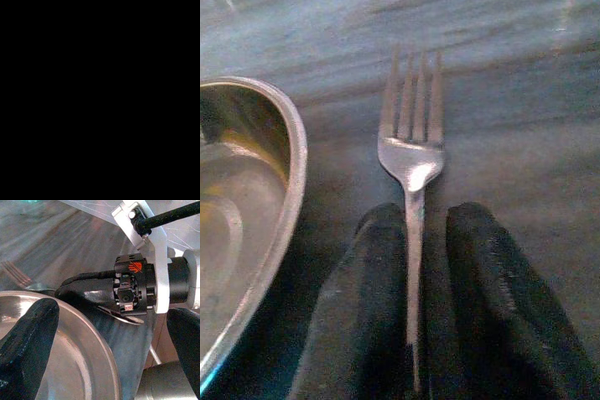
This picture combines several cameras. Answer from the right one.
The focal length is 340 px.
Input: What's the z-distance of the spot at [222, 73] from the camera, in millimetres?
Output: 216 millimetres
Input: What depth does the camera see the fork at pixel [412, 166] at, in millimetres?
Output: 117 millimetres
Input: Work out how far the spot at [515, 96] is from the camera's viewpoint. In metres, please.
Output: 0.126 metres
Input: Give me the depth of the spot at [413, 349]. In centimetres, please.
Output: 8.0 centimetres
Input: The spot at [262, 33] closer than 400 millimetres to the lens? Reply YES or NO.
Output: YES
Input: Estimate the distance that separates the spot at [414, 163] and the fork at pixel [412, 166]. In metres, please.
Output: 0.002 metres
